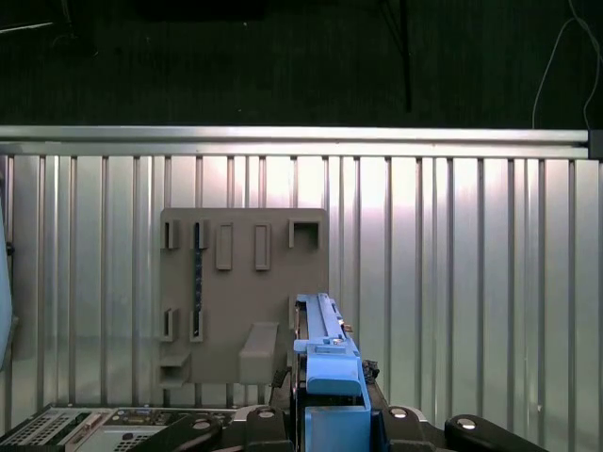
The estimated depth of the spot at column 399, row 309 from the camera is 18in.
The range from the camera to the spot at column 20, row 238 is 18in.
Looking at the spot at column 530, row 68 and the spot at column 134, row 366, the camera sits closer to the spot at column 134, row 366.
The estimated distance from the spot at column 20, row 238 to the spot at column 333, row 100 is 41in.
